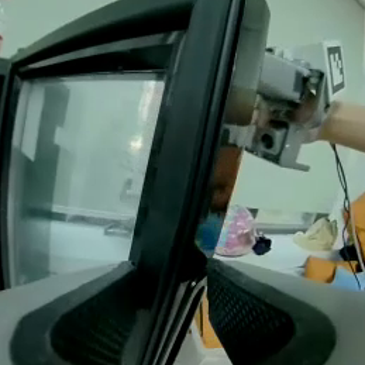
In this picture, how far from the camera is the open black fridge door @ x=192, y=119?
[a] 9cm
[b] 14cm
a
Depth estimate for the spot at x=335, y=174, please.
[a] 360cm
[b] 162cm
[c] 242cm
b
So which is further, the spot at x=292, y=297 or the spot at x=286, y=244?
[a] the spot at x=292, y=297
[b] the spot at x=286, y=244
b
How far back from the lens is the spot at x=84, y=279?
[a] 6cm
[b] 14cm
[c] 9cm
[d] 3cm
c
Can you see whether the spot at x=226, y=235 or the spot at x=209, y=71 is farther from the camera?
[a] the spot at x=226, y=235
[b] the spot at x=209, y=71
a
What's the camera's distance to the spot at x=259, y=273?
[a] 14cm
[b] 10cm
b
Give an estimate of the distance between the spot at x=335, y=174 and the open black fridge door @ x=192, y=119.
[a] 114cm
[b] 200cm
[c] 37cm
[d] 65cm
b
